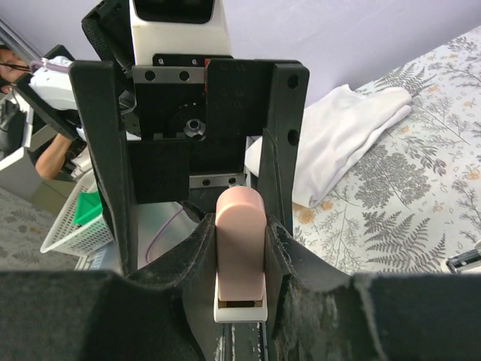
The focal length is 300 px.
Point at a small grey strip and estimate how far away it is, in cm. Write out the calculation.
Location: (143, 74)
Endpoints: (132, 74), (203, 75)
Apparent size = √((203 - 132)² + (75 - 74)²) = 71 px
True size ≈ 4.2 cm
Distance from the camera = focal length · true size / apparent size = 300 · 4.2 / 71 = 17.7 cm
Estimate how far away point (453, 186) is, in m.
0.40
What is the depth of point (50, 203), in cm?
231.2
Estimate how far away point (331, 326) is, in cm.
4.3
